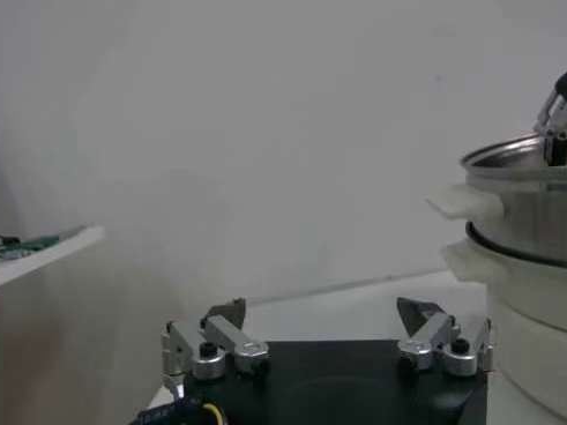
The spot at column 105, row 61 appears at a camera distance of 26 inches.
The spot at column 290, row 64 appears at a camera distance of 25 inches.
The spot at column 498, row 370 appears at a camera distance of 15 inches.
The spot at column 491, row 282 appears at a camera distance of 13 inches.
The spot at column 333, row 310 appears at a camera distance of 24 inches.
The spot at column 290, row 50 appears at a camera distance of 25 inches.
